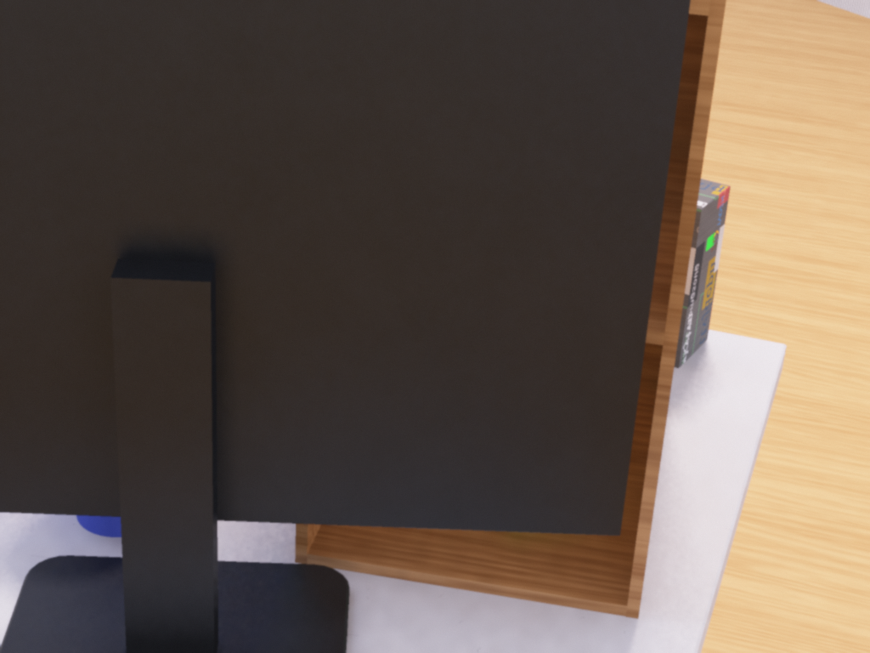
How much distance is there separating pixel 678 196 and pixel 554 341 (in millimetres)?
301

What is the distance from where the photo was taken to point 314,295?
0.917m

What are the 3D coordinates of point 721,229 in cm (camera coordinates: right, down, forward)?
(25.3, -8.6, 140.9)

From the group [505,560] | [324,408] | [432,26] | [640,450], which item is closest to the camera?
[432,26]

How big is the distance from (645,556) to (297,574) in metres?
0.238

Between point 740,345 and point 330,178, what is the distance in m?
0.676

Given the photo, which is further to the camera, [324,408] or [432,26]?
[324,408]

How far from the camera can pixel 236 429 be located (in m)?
0.958

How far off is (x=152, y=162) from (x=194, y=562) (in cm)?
25.1

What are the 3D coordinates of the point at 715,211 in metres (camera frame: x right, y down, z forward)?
(0.243, -0.100, 1.380)

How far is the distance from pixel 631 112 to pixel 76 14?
301mm

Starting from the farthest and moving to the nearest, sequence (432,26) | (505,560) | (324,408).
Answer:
(505,560), (324,408), (432,26)

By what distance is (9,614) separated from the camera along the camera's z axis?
1058mm

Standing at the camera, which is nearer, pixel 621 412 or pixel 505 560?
pixel 621 412

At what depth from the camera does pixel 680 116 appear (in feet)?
4.099

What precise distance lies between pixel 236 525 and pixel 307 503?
0.195m

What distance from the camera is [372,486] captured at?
978 millimetres

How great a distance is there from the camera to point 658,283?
105.6cm

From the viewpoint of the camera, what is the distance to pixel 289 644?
103.1 cm

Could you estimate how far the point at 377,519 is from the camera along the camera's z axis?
3.245 ft

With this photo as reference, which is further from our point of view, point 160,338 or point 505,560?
point 505,560

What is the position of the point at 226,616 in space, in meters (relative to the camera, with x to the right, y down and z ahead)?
(-0.138, 0.191, 1.053)

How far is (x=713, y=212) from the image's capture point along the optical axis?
1374mm
